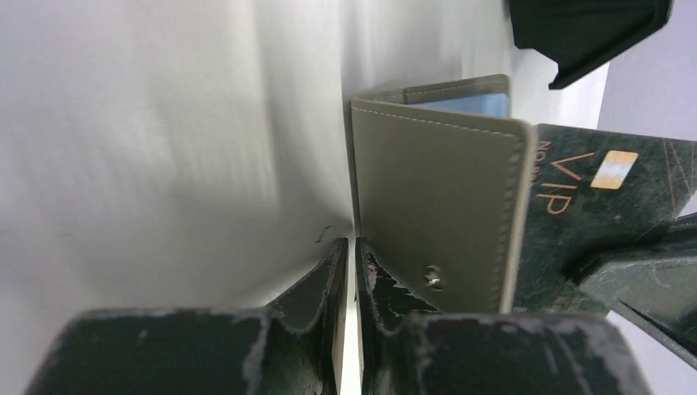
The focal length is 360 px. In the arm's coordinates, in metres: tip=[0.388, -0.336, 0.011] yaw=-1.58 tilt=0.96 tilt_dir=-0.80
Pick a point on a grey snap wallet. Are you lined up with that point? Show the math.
Grey snap wallet: pixel (444, 150)
Going straight down, the gripper lands at: (349, 242)
Gap right in the picture ≈ -0.013 m (measured in the arm's xy plane; from this camera angle, the point appears right of the landing spot)
Gap up in the picture ≈ 0.045 m
Picture right, in the arm's axes = (cos(yaw), sin(yaw)) = (cos(-1.58), sin(-1.58)) = (-0.009, -1.000)
Picture up, in the arm's axes = (-sin(yaw), cos(yaw)) = (1.000, -0.009)
Move = gap right × picture right + gap up × picture up = -0.013 × (-0.009, -1.000) + 0.045 × (1.000, -0.009) = (0.045, 0.013) m
Target = tip + move = (0.388, -0.336) + (0.045, 0.013) = (0.433, -0.323) m
Length of the move = √(0.045² + 0.013²) = 0.047 m
Lined up (within 0.02 m)? 0.047 ≥ 0.02, so no
